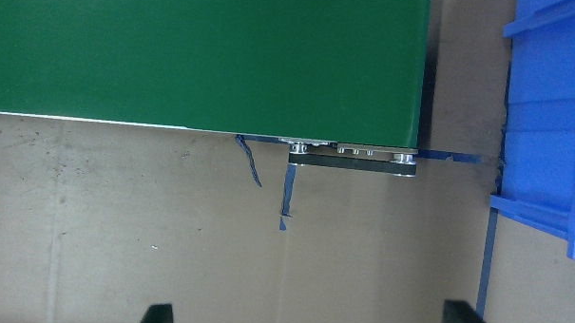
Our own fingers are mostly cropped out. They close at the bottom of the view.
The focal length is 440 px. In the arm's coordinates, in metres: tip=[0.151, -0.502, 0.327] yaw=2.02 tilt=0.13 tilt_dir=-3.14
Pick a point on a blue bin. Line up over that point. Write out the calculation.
Blue bin: at (538, 188)
Going straight down, the gripper lands at: (268, 207)
Gap right in the picture ≈ 0.261 m
Gap up in the picture ≈ 0.019 m
Picture right, in the arm's axes = (cos(yaw), sin(yaw)) = (cos(2.02), sin(2.02)) = (-0.434, 0.901)
Picture up, in the arm's axes = (-sin(yaw), cos(yaw)) = (-0.901, -0.434)
Move = gap right × picture right + gap up × picture up = 0.261 × (-0.434, 0.901) + 0.019 × (-0.901, -0.434) = (-0.130, 0.227) m
New position = tip + move = (0.151, -0.502) + (-0.130, 0.227) = (0.021, -0.275) m
Distance to move = √((-0.130)² + 0.227²) = 0.262 m
Lined up to begin with (within 0.02 m)? 0.262 ≥ 0.02, so no
